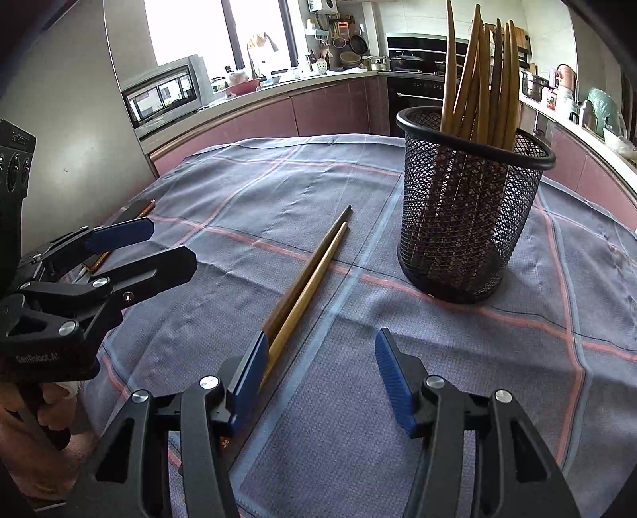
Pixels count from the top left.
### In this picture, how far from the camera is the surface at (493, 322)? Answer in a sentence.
It's 11.5 cm away.

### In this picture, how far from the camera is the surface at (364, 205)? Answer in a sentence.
It's 21.0 cm away.

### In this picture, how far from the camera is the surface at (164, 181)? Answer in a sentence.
It's 34.5 cm away.

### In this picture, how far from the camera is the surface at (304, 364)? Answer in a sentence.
It's 12.3 cm away.

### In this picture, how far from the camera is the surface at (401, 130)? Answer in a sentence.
It's 193.8 cm away.

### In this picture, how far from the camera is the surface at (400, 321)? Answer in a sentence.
It's 13.2 cm away.

